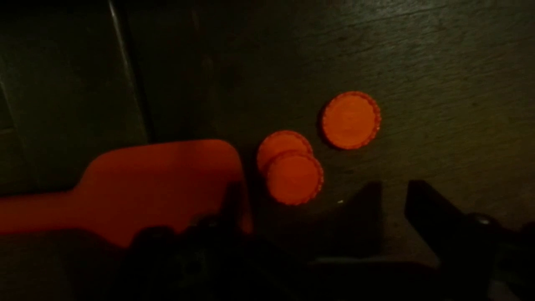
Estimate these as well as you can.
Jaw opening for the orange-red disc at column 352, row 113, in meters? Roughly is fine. About 0.03m.
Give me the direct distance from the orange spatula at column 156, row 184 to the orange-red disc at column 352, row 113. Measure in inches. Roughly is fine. roughly 4in
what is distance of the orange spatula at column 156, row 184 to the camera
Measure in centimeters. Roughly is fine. The orange spatula at column 156, row 184 sits about 16cm away.
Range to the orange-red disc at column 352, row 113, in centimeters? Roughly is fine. Depth: 16cm.
